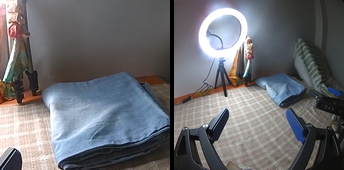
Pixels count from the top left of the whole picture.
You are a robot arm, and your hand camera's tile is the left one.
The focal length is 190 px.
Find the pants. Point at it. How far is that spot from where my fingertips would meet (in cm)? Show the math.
Where the fingertips would meet: at (100, 146), depth ≈ 12.9 cm
Pants: at (106, 118), depth ≈ 37.6 cm
Forward = object depth − fingertip depth = 37.6 − 12.9 = 24.7 cm
Right of the fingertips ≈ 1.5 cm
Down from the fingertips ≈ 1.2 cm
Total distance = √(forward² + right² + down²) = √(24.7² + 1.5² + 1.2²) = 24.8 cm
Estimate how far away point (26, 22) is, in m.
0.420
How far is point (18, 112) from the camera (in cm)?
45.3
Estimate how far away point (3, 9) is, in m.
0.396
